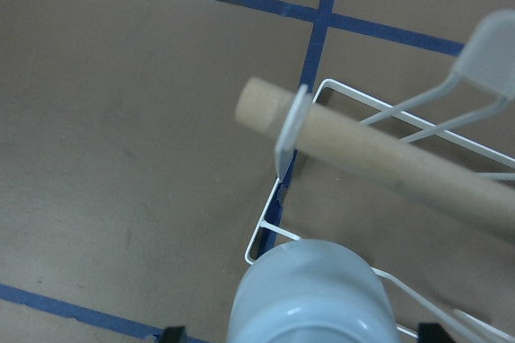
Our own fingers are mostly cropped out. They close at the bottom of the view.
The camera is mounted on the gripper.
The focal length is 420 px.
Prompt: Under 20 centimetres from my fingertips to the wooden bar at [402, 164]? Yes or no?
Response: Yes

